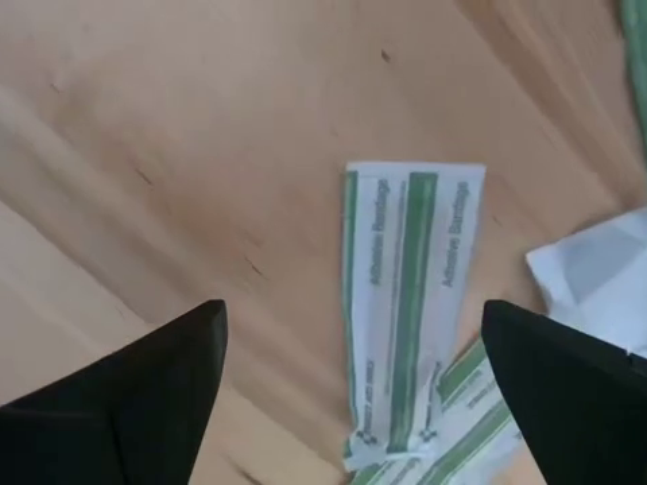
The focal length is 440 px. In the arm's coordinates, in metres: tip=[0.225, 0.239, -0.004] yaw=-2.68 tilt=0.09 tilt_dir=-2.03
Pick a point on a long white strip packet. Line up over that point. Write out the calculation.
Long white strip packet: pixel (411, 213)
Spot straight below the gripper: (356, 308)
Offset right in the picture ≈ 0.013 m
Offset up in the picture ≈ 0.027 m
Picture right, in the arm's axes = (cos(yaw), sin(yaw)) = (cos(-2.68), sin(-2.68)) = (-0.895, -0.445)
Picture up, in the arm's axes = (-sin(yaw), cos(yaw)) = (0.445, -0.895)
Move = offset right · picture right + offset up · picture up = 0.013 · (-0.895, -0.445) + 0.027 · (0.445, -0.895) = (0.000, -0.030) m
Target = tip + move = (0.225, 0.239) + (0.000, -0.030) = (0.225, 0.209) m
Length of the move = √(0.000² + (-0.030)²) = 0.030 m
Lined up to begin with (within 0.02 m)? 0.030 ≥ 0.02, so no
